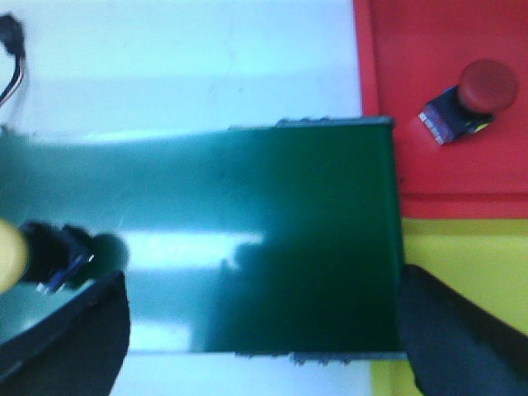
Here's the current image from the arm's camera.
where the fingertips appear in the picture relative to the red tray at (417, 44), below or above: below
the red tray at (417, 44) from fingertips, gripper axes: right 5.1 in; up 2.5 in; forward 11.0 in
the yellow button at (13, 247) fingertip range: 6.1 in
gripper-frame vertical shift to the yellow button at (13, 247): down 1.2 in
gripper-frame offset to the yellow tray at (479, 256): right 6.6 in; down 3.6 in; forward 7.3 in
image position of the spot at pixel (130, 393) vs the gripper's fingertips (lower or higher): lower
